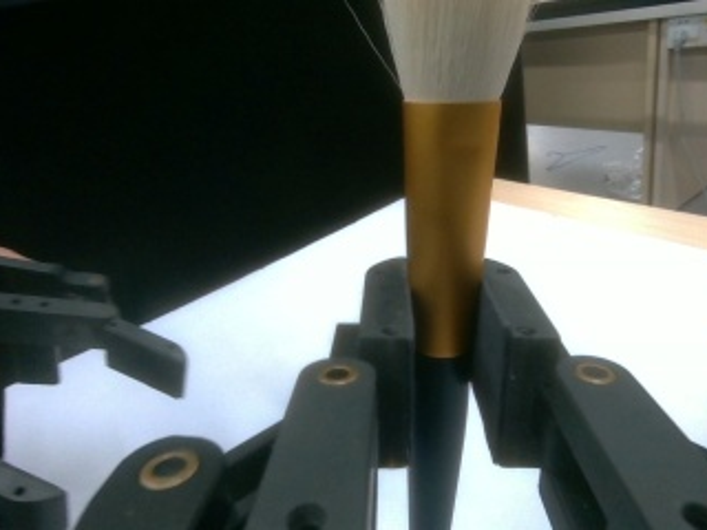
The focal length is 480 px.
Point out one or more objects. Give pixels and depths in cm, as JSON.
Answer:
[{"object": "brush", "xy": [449, 221], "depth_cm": 8.4}]

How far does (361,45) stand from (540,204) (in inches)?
28.08

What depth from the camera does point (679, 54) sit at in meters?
1.336

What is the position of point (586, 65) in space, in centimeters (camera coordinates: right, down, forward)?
(80.2, -68.8, 158.2)

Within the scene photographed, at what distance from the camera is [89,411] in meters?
0.383

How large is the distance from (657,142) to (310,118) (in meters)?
1.189

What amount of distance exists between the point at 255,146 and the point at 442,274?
918 millimetres

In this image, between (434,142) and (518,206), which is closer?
(434,142)

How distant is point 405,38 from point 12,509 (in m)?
0.172

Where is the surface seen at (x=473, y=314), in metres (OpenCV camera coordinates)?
(0.024, 0.010, 0.093)

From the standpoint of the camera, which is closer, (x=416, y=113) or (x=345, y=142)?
(x=416, y=113)

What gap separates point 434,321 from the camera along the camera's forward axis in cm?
9.3

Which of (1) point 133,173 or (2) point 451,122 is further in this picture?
(1) point 133,173

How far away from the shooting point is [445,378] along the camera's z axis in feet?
0.323

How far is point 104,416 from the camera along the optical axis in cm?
37.5

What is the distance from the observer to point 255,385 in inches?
14.23

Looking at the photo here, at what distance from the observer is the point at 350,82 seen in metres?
1.076

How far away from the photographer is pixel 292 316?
0.432 metres
